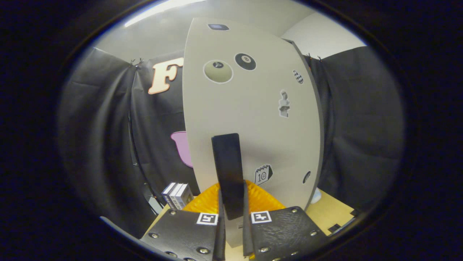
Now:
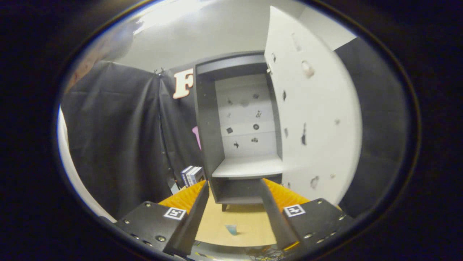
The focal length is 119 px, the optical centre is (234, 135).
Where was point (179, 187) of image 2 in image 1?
[163, 207]
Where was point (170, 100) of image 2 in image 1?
[145, 97]
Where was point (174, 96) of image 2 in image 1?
[149, 91]
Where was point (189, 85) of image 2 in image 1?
[170, 77]
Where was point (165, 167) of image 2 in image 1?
[139, 183]
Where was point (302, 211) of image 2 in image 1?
on the gripper
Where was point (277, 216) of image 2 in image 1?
on the gripper
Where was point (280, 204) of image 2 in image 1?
on the gripper
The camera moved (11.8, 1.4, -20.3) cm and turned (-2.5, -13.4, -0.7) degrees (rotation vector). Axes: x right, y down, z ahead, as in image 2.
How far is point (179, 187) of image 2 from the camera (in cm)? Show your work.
Match in image 1: (163, 207)
Lens distortion: too large to triangulate
Depth by eye ~ 104.1 cm
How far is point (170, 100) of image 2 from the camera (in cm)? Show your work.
Match in image 1: (145, 97)
Lens distortion: too large to triangulate
Depth by eye ~ 97.9 cm
